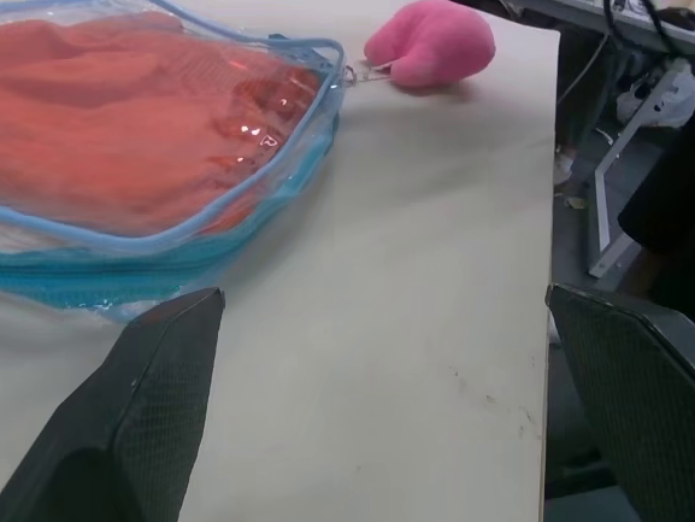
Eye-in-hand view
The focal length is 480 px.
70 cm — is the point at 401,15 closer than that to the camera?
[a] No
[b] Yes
b
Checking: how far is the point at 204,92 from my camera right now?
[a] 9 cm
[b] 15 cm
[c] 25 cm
c
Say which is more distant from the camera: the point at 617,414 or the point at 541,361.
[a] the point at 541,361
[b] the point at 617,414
a
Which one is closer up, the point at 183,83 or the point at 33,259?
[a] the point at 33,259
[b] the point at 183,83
a
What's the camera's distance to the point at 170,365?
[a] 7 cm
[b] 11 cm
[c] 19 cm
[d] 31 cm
a
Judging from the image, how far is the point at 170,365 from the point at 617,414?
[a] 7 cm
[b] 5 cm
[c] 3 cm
a
